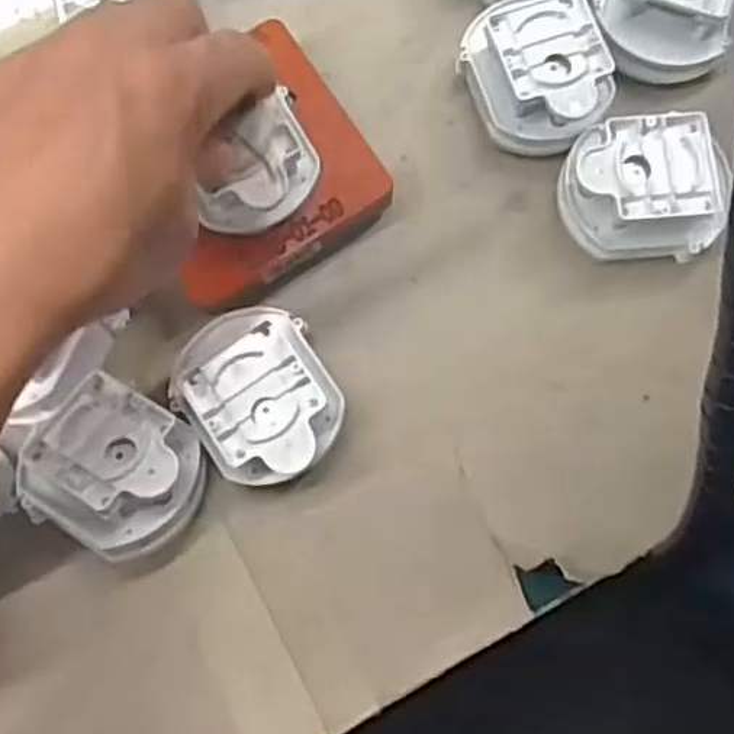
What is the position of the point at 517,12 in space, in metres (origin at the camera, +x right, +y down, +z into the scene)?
(0.064, -0.150, 0.357)

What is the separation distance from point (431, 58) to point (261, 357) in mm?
174

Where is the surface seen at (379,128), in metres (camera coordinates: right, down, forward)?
(0.006, -0.114, 0.409)

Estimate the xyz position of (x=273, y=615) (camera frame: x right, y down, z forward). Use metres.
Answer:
(-0.039, 0.101, 0.375)

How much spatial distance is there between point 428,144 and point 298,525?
183mm

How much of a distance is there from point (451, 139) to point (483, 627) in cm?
21.4

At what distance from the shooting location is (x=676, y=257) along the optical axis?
0.379 m

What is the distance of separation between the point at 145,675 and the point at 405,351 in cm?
17.0

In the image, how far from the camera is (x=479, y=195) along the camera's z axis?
397 mm

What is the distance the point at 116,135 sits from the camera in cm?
24.0

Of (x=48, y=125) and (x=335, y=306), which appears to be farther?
(x=335, y=306)

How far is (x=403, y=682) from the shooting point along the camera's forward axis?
0.371 meters

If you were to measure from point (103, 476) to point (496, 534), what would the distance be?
0.162m

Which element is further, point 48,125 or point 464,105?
point 464,105

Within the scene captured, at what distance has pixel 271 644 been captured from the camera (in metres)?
0.374

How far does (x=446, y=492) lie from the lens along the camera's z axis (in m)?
0.382

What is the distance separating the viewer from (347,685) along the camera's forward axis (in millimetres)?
371

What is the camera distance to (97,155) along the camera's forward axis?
0.238 metres

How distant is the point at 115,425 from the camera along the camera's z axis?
0.341 m

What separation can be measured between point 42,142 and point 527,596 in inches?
10.21
